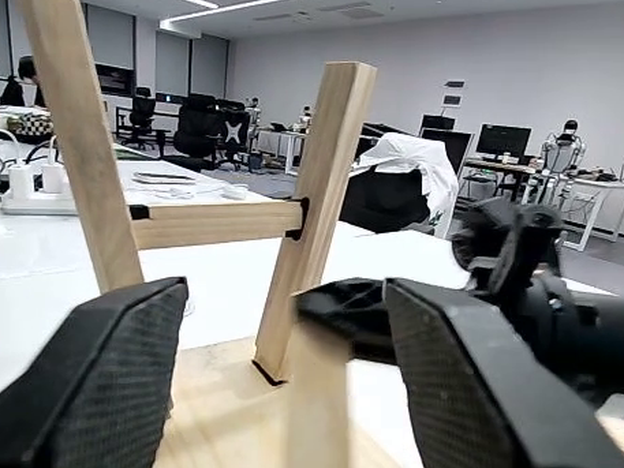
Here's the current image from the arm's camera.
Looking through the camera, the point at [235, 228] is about 248 millimeters away.
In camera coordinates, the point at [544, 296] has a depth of 194 millimeters.
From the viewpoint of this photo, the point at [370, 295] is 193 millimeters away.
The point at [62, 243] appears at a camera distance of 560 millimeters.
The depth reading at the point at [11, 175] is 658 millimeters.
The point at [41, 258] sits 494 millimeters from the camera.
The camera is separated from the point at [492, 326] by 71 millimeters.
